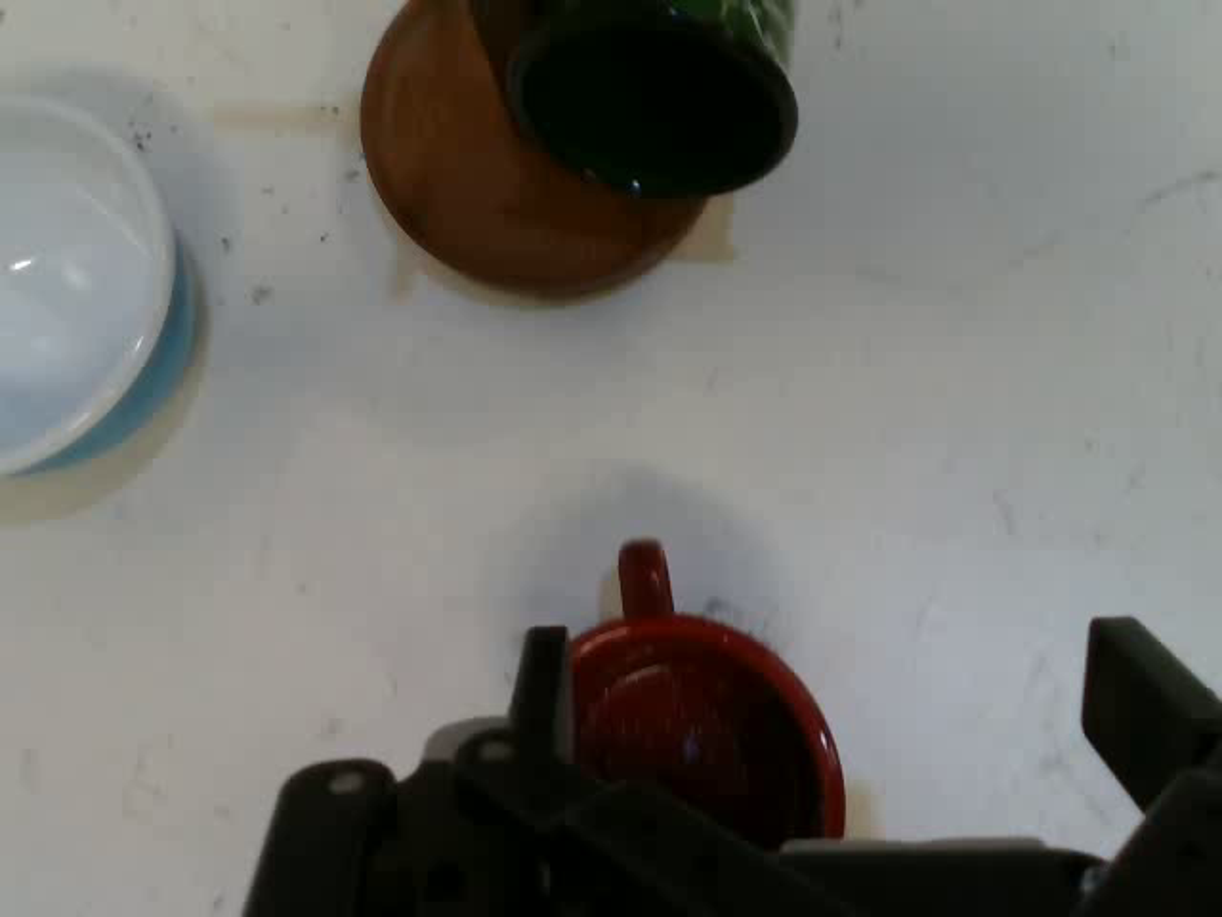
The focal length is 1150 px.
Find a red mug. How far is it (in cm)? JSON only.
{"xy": [697, 725], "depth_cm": 38.8}
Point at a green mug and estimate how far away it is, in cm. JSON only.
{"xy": [650, 85], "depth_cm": 38.4}
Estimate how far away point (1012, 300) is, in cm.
43.1
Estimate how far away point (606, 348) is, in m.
0.448
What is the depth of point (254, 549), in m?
0.447
